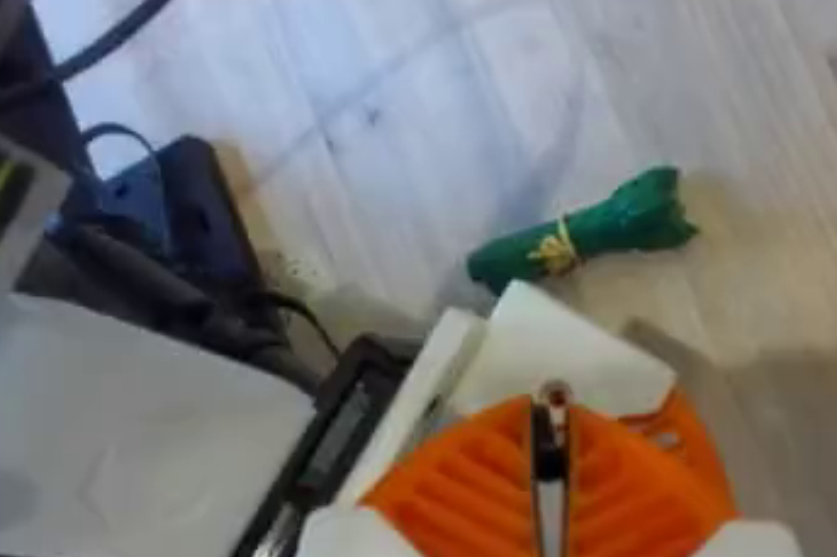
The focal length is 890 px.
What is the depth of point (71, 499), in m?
0.201
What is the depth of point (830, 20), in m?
0.381
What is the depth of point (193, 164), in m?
0.455
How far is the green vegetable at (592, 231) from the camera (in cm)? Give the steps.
Real size ~ 9.9 cm
Opposite edges: (467, 273), (680, 203)
Apparent size = sqrt((680 - 467)**2 + (273 - 203)**2) = 224 px
Distance = focal length * real size / apparent size = 890 * 9.9 / 224 = 39.3 cm
